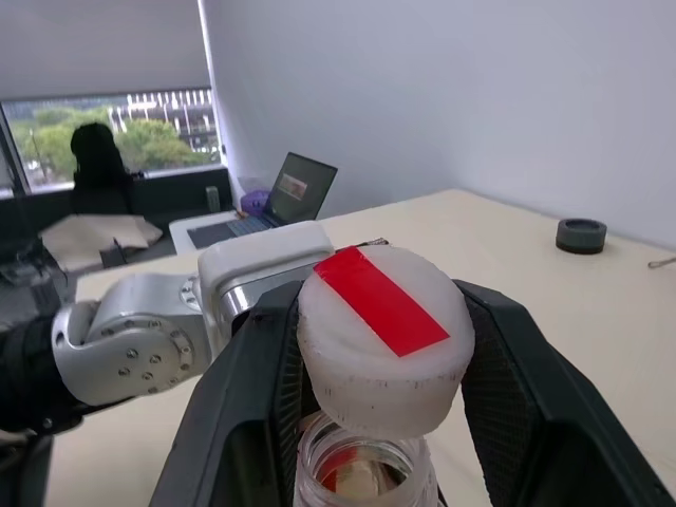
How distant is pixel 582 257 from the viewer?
23.53 inches

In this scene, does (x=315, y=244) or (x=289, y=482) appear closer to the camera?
(x=289, y=482)

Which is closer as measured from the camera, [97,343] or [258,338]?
[258,338]

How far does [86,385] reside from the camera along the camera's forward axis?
0.22 meters

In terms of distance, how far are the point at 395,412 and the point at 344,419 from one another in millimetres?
11

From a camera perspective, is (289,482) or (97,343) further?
(97,343)

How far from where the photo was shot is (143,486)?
0.30m

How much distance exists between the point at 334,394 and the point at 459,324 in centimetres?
2.7

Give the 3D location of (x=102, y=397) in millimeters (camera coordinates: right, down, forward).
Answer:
(-127, 79, 227)

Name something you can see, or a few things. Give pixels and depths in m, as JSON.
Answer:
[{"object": "red-and-white cap", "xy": [383, 332], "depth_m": 0.076}]

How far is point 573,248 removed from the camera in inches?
23.94

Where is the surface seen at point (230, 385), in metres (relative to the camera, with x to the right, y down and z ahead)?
(-0.015, 0.020, 0.062)

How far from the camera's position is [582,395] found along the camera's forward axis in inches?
2.38

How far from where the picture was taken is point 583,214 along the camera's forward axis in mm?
699

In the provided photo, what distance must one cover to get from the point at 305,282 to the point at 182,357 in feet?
0.55

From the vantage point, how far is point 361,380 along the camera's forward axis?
0.236 feet

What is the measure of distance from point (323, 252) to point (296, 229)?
0.53 inches

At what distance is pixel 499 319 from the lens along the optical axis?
73 millimetres
